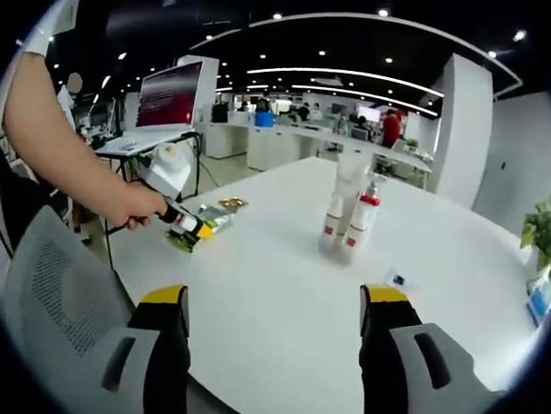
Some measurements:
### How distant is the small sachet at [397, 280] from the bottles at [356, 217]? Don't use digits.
Six inches.

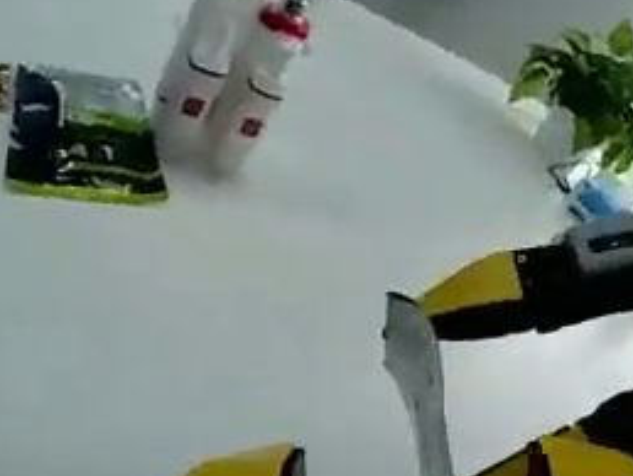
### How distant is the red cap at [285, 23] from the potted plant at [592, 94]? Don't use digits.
Thirty-five inches.

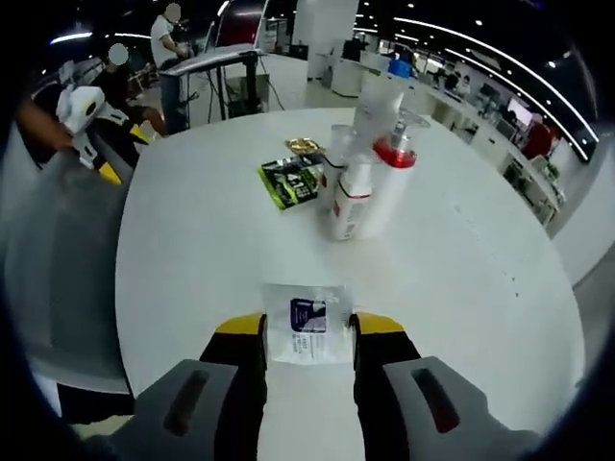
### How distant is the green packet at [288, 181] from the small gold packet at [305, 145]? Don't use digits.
Five inches.

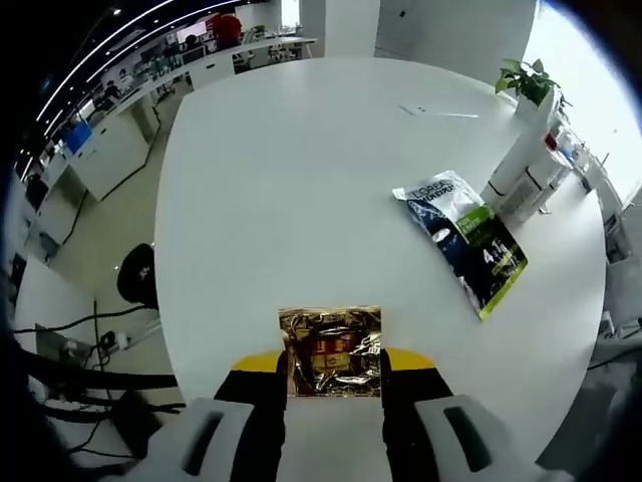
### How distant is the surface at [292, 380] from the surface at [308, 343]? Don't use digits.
One inch.

